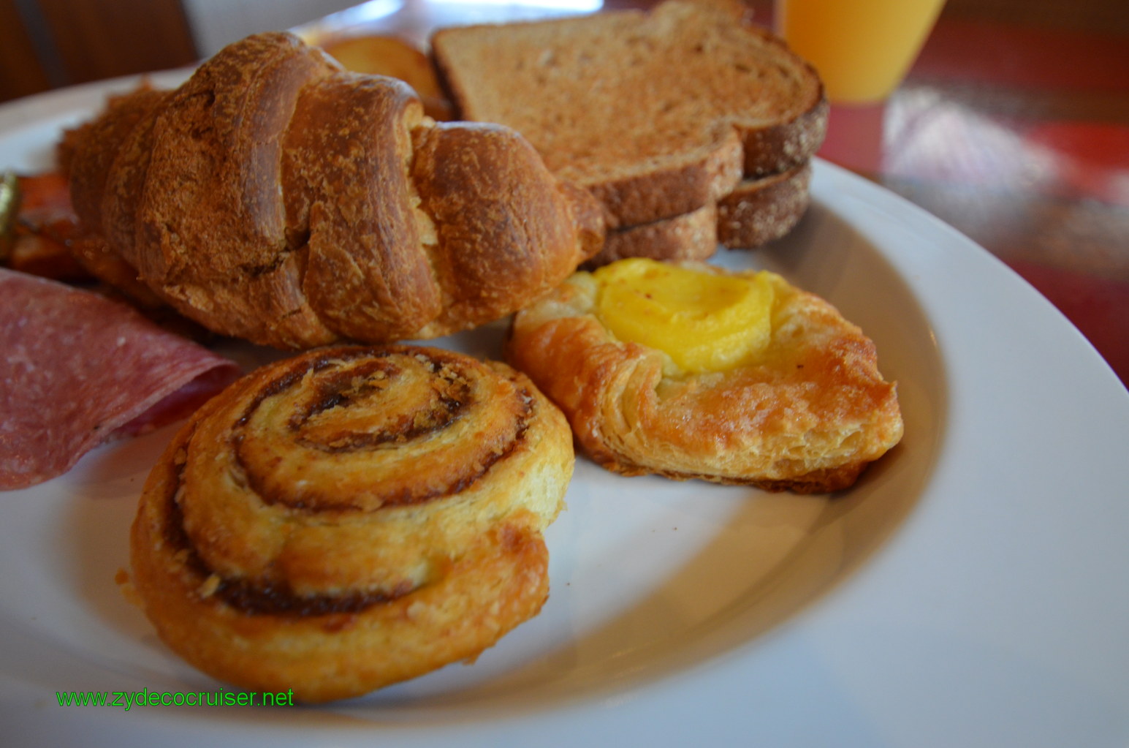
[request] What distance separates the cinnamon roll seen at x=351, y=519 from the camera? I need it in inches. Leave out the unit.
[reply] 5
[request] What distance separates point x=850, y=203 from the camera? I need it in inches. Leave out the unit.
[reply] 9
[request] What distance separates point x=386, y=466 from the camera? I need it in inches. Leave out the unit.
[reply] 5
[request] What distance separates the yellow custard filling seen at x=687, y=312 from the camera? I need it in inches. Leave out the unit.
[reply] 7
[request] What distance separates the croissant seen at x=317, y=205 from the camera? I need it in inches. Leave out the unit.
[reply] 6
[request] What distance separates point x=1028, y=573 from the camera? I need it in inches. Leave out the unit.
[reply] 5
